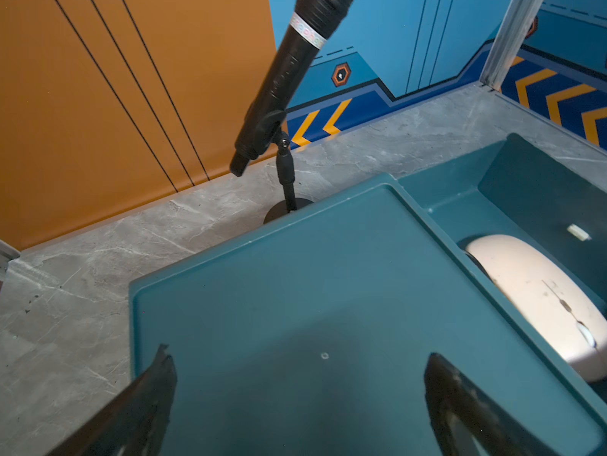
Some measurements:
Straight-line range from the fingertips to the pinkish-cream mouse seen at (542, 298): 0.191 m.
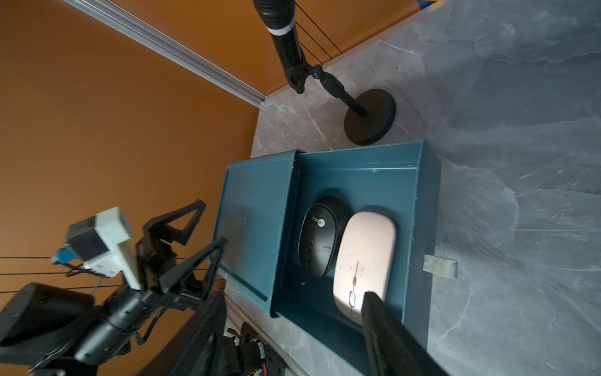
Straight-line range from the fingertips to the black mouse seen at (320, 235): 0.170 m.
